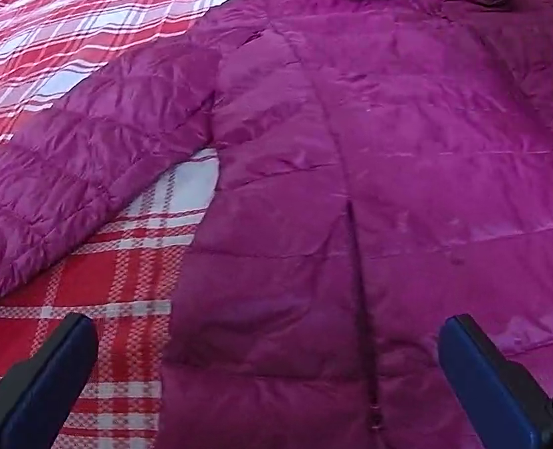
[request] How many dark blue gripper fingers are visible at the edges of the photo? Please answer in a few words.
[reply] Two gripper fingers
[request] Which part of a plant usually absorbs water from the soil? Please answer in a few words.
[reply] The roots
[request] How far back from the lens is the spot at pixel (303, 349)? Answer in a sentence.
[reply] I'd say 14.0 centimetres.
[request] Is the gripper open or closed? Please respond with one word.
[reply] Open
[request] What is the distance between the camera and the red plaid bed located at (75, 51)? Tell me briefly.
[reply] 38.3 centimetres.
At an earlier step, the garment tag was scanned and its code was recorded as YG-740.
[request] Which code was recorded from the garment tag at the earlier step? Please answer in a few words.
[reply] YG-740
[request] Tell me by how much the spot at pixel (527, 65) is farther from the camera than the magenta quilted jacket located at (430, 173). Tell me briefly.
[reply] Around 6.1 centimetres deeper.
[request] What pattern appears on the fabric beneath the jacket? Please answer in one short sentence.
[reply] The fabric has a red and white plaid pattern.
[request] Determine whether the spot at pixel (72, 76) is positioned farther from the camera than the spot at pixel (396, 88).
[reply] Yes.
